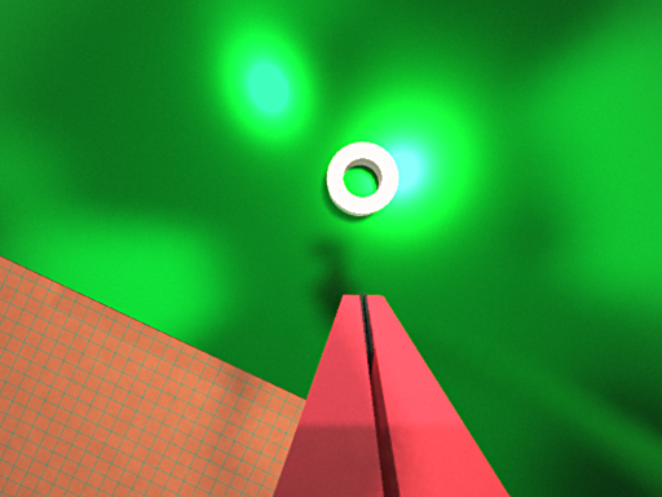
depth of the point at x=102, y=407
Measure in m. Leave out the unit. -> 1.117
What's the distance from my viewpoint to the point at x=133, y=84 in m? Leave out the unit. -> 0.245
Give me the range from the camera to the point at x=314, y=7. Measure in m. Leave out the unit. -> 0.246
Tell me the distance from the viewpoint to the point at x=85, y=44. Measure in m. Leave out the unit. -> 0.245
